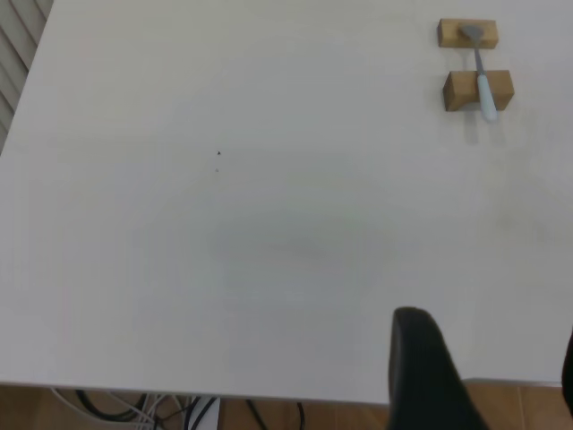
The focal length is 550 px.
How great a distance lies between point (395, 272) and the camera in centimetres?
50.6

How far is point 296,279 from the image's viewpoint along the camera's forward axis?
505 mm

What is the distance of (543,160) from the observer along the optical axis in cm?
55.5

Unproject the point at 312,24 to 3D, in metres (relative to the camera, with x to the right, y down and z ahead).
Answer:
(0.022, -0.227, 0.636)

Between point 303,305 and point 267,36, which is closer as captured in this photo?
point 303,305

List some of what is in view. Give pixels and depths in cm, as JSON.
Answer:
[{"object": "spoon", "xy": [483, 75], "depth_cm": 55.7}]

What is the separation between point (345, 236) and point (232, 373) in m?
0.163

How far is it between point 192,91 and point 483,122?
0.310 metres

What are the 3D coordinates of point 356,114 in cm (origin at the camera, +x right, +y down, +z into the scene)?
(6.8, -11.4, 58.2)

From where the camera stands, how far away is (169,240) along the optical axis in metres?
0.523

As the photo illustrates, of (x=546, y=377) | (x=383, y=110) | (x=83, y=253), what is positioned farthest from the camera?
(x=383, y=110)

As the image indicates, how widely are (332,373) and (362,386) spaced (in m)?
0.027

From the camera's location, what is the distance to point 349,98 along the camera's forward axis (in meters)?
0.591

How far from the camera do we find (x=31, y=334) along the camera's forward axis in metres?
0.486

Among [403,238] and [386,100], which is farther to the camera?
[386,100]

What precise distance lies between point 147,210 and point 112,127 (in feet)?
0.353

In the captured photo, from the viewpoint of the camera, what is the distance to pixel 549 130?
0.570m

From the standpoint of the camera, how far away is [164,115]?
58.4 centimetres
